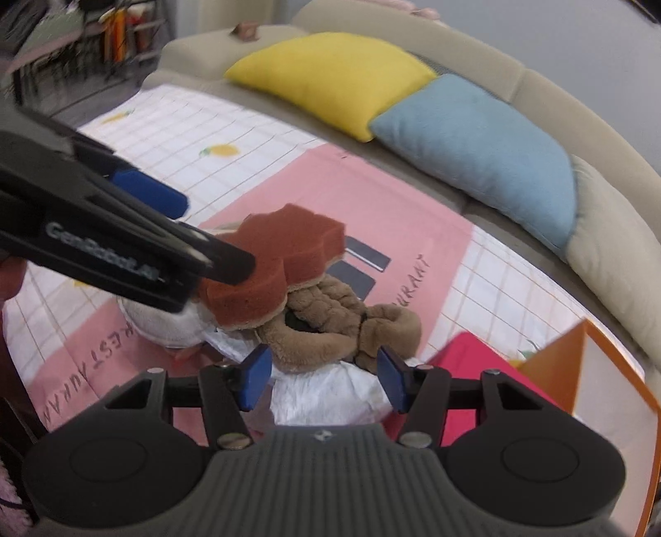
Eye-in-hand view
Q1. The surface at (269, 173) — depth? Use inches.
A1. 17 inches

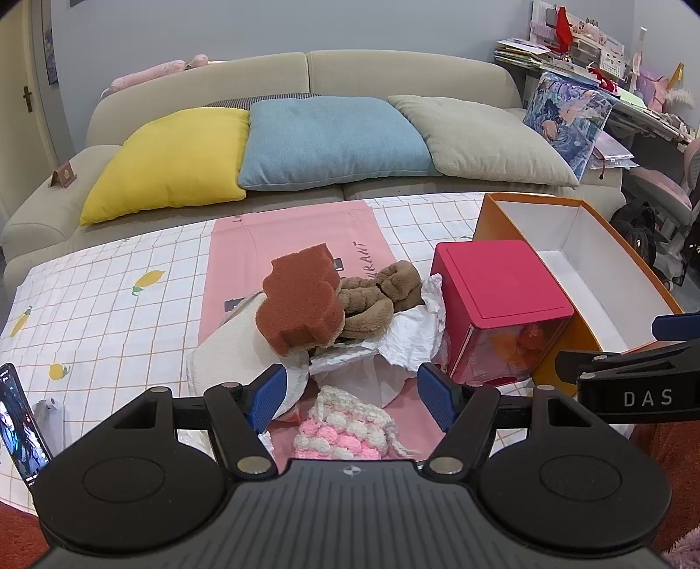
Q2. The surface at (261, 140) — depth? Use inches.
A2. 25 inches

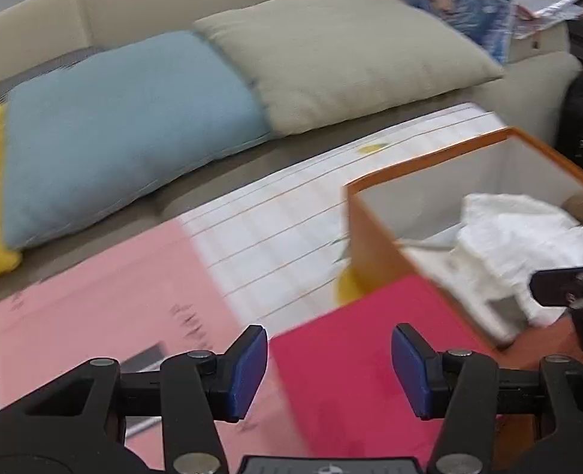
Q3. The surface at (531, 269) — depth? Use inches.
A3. 13 inches

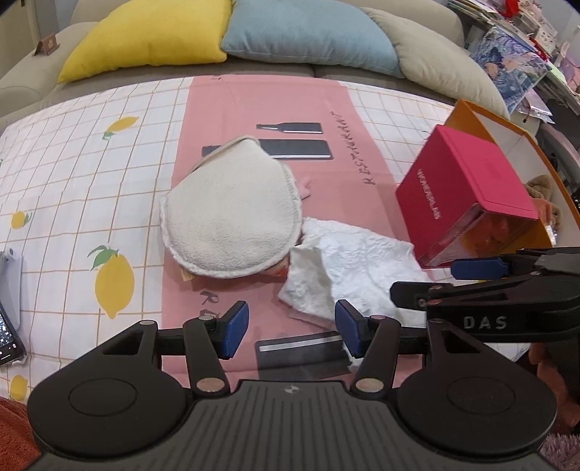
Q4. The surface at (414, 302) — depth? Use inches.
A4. 6 inches

